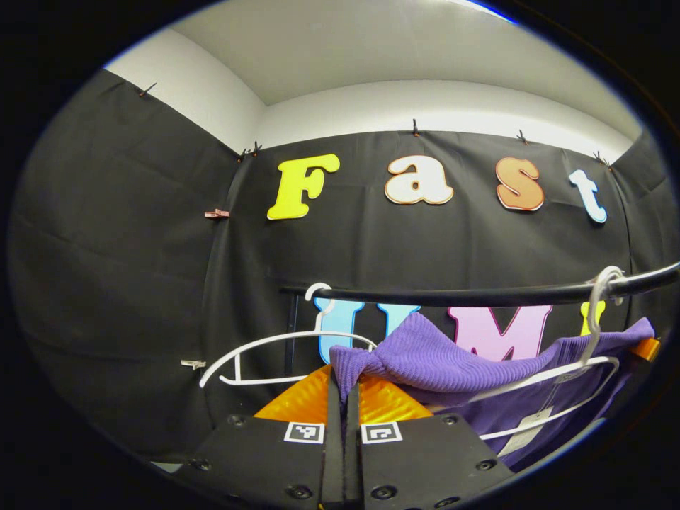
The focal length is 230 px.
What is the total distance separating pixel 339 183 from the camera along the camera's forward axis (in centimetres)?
78.5

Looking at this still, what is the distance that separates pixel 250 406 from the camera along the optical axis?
692 mm

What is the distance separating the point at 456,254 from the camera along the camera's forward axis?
59.0 cm

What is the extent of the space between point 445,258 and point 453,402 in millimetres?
551

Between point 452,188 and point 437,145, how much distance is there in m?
0.241

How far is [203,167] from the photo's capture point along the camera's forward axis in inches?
33.34

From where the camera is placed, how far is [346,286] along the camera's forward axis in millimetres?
669

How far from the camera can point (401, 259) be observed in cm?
63.9

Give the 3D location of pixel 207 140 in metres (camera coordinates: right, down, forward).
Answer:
(-0.660, -0.648, 0.847)

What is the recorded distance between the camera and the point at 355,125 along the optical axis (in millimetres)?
1230

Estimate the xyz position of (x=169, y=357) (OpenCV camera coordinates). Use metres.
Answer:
(-0.640, 0.426, 0.582)

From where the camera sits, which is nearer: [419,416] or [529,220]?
[419,416]

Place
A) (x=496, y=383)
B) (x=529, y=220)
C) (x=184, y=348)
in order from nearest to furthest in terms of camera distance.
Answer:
(x=496, y=383) < (x=529, y=220) < (x=184, y=348)

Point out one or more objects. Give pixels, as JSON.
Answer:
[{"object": "paper tag", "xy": [516, 442]}, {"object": "black rail", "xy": [493, 294]}, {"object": "empty white hanger", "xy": [273, 355]}, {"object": "purple ribbed sweater", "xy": [457, 361]}]

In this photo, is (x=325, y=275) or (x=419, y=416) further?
(x=325, y=275)

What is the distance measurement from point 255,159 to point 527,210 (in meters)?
1.212

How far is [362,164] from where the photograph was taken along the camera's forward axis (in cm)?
78.1

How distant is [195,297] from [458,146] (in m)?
1.240
